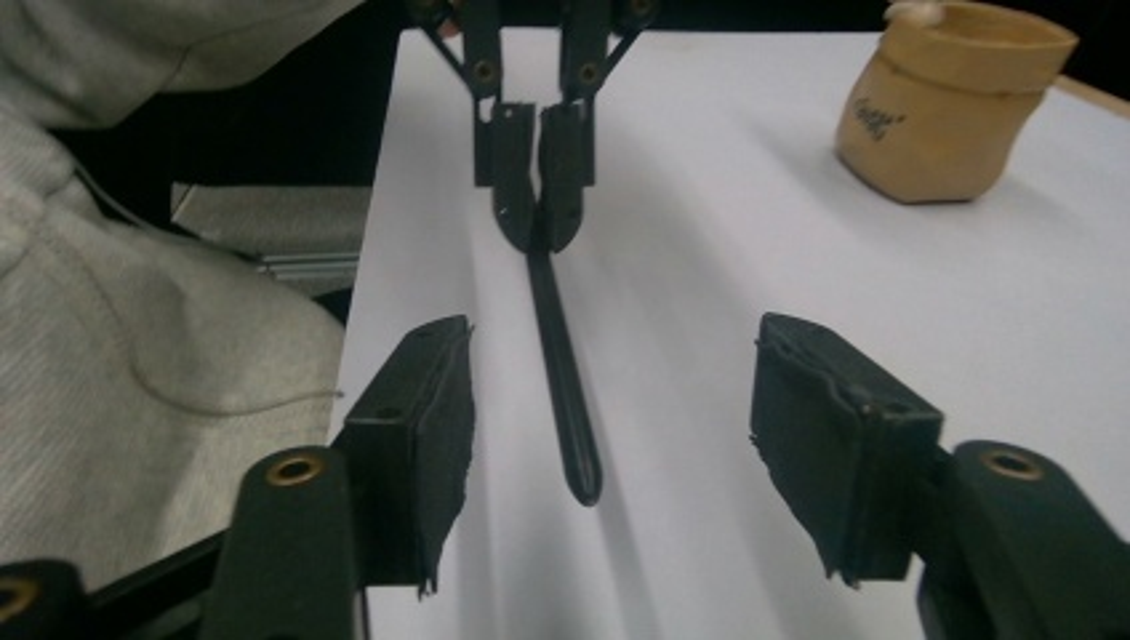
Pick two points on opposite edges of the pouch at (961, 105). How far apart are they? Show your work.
Physical span ≈ 7.6 cm
Endpoints: (869, 59), (1017, 133)
Apparent span = √((1017 - 869)² + (133 - 59)²) = 165 px
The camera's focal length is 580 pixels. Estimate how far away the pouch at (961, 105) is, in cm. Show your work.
Distance = focal length × physical span / apparent span = 580 × 7.6 / 165 = 26.7 cm
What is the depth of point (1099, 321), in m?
0.228
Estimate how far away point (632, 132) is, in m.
0.344
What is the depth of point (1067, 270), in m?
0.254
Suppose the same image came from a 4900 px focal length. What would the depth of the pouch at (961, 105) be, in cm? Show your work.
Distance = focal length × physical span / apparent span = 4900 × 7.6 / 165 = 225.7 cm
